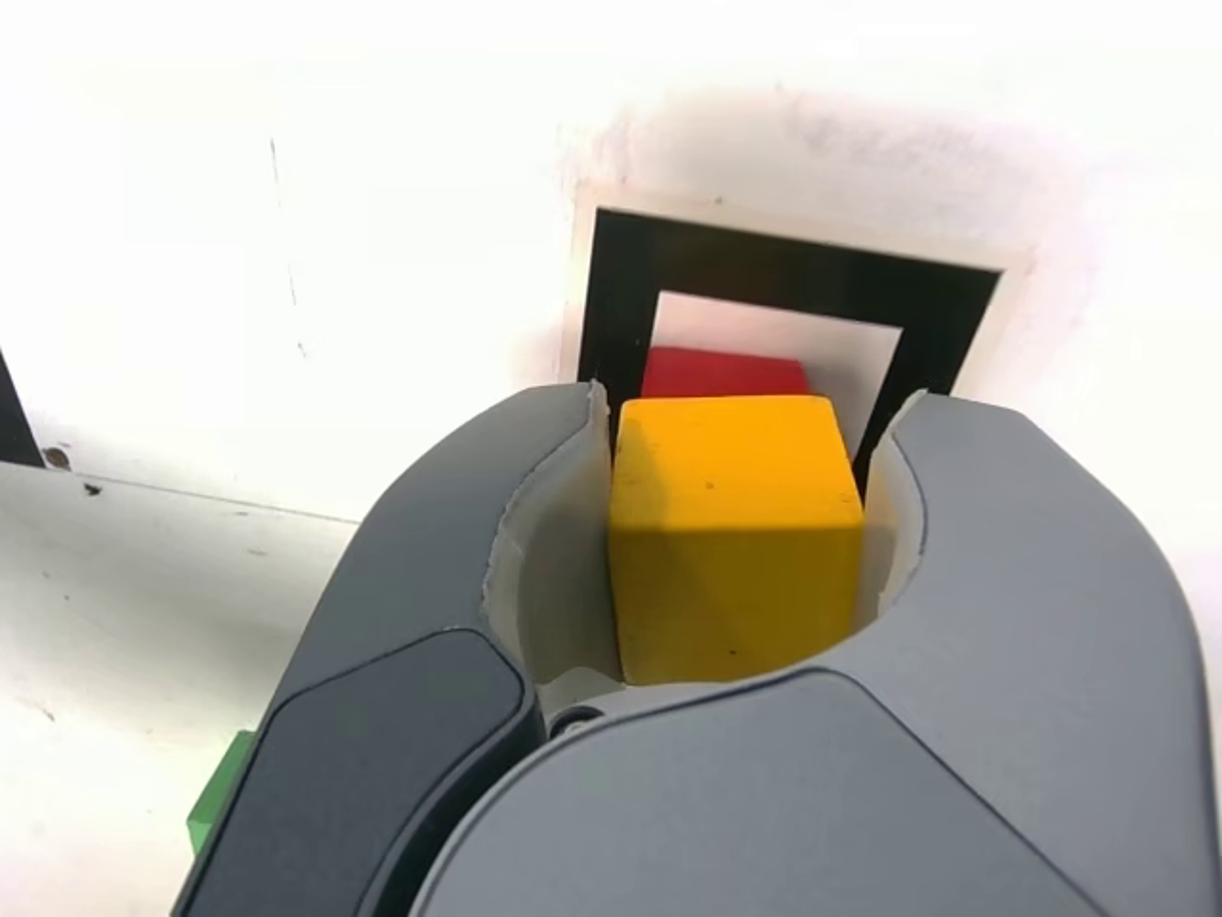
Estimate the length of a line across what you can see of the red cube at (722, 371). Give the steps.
Actual span ≈ 4.0 cm
Opposite edges: (646, 371), (804, 371)
Apparent span = 804 − 646 = 158 px
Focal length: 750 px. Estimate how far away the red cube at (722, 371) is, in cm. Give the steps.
Distance = focal length × actual span / apparent span = 750 × 4.0 / 158 = 19.0 cm
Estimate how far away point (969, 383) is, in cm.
19.1
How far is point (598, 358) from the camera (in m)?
0.198
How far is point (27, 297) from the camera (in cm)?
20.6
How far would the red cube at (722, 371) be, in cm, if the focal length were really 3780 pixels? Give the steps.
Distance = focal length × actual span / apparent span = 3780 × 4.0 / 158 = 95.7 cm
